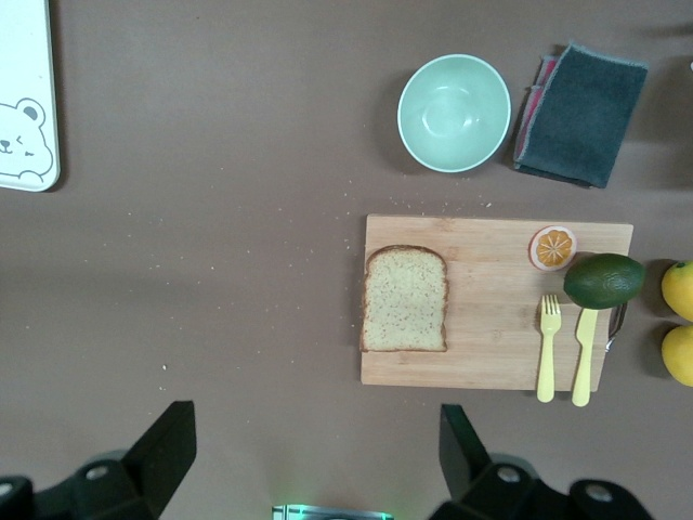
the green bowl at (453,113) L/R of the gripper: Right
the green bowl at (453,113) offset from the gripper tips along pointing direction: 33.9 centimetres
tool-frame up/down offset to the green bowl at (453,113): Up: 19.2 centimetres
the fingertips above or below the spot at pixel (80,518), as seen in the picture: Above
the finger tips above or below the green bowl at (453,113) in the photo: Below
